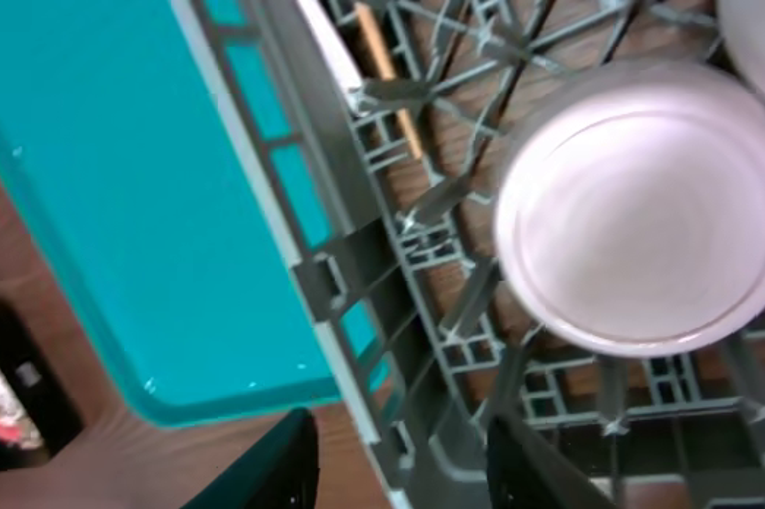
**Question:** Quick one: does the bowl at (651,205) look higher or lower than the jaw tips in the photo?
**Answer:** higher

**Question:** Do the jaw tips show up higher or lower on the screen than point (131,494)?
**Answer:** higher

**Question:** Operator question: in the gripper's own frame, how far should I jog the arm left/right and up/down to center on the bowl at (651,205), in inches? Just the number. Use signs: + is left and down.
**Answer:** (-3.3, -0.9)

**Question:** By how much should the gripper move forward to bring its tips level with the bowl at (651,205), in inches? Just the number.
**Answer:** 3.2

